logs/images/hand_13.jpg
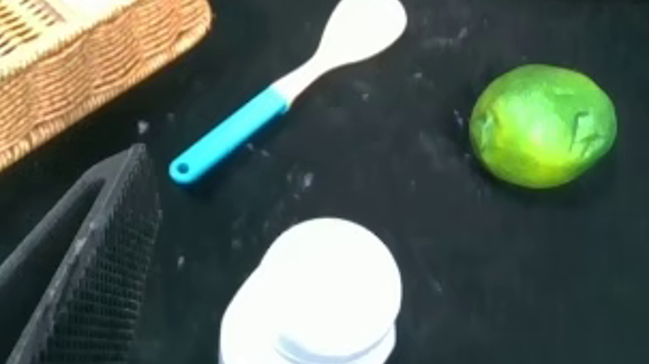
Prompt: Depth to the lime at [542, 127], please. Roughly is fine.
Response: Roughly 35 cm.

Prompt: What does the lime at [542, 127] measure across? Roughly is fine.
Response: 8 cm or so.

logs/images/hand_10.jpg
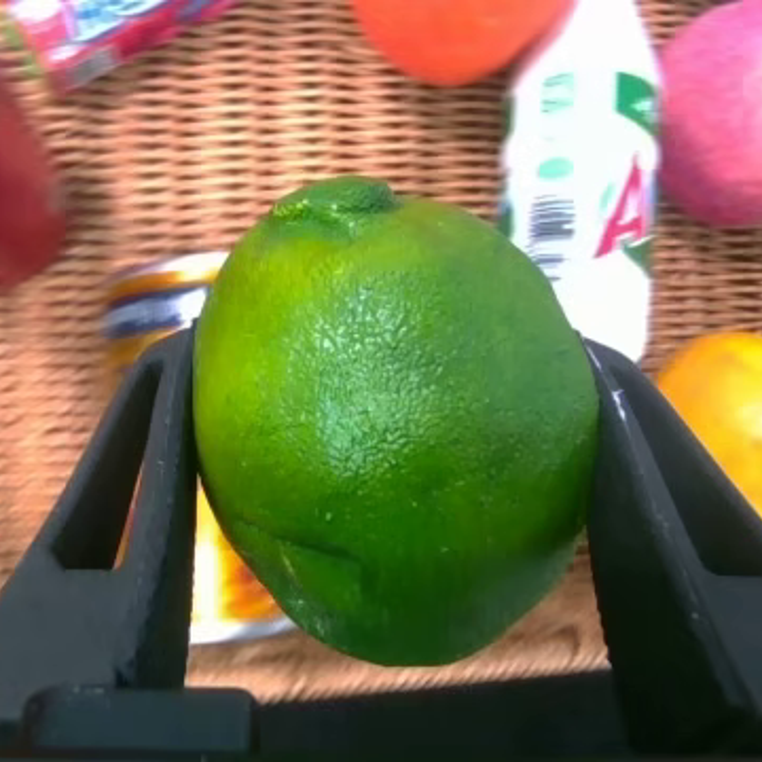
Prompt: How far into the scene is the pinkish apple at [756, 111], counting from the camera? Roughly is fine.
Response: Close to 21 cm.

